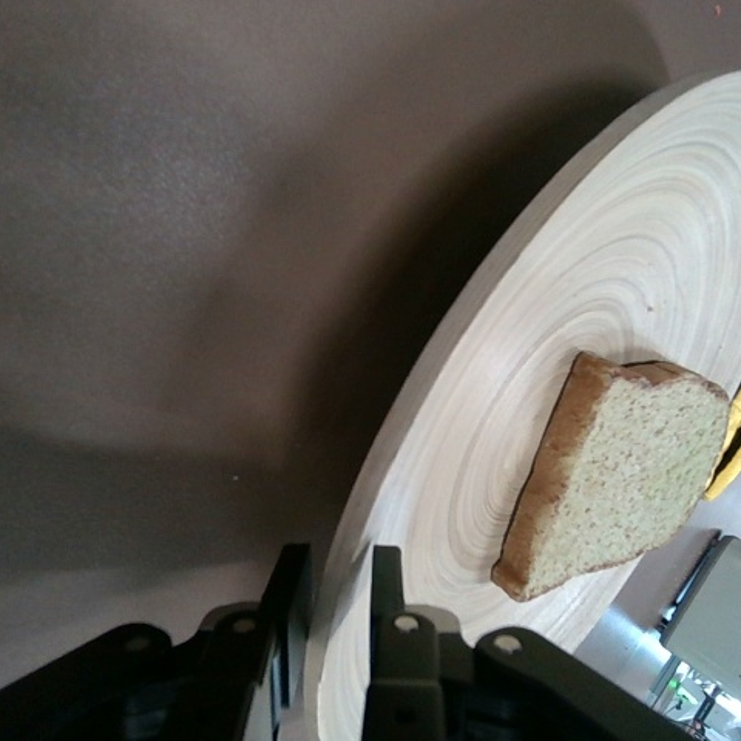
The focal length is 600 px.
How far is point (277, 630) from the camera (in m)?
0.125
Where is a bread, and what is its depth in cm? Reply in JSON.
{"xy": [621, 477], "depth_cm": 29.0}
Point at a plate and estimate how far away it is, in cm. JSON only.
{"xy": [605, 294], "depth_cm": 23.3}
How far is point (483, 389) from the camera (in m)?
0.198
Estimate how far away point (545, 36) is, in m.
0.171
